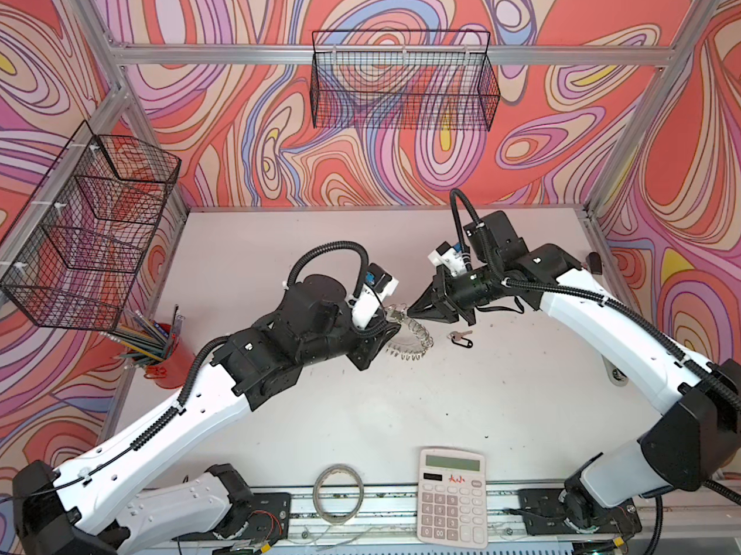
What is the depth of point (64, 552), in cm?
37.0
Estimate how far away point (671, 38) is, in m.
0.920
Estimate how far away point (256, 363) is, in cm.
49.1
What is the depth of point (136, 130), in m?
1.037
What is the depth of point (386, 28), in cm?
91.7
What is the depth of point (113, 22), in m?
0.882
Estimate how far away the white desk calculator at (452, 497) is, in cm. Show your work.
Physical size ≈ 12.0 cm
Opposite edges: (417, 497), (486, 497)
Apparent size = 486 − 417 = 69 px
Focal length ≈ 430 px
Distance from the camera = focal length × physical size ÷ apparent size = 430 × 12.0 ÷ 69 = 74.8 cm
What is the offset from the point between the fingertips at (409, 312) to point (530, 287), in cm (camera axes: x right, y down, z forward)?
14.4, -6.0, -18.3
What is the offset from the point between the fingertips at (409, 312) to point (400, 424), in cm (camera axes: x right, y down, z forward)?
-0.9, 23.6, 10.1
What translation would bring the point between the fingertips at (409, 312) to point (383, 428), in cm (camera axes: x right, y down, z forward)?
-4.1, 24.5, 10.3
